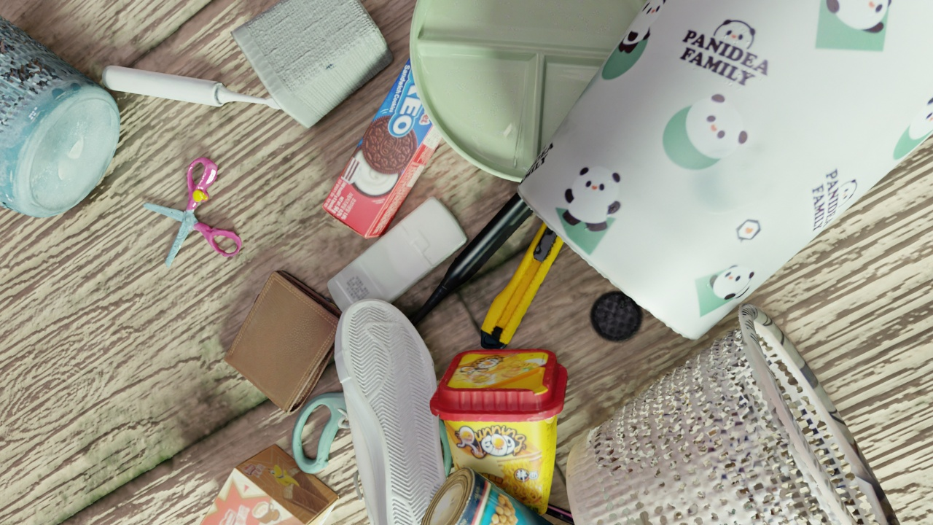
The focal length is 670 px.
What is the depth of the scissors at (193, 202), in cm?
72.7
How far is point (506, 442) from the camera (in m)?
0.552
